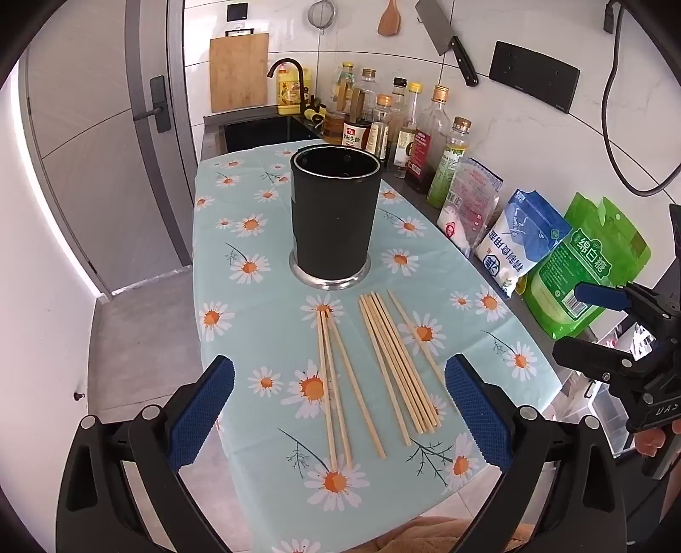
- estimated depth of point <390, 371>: 285 millimetres.
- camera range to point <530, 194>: 322 millimetres.
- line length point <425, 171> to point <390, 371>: 443 millimetres.
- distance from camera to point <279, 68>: 825 millimetres.
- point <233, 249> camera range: 394 millimetres.
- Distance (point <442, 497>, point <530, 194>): 433 millimetres.
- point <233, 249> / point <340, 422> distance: 301 millimetres.
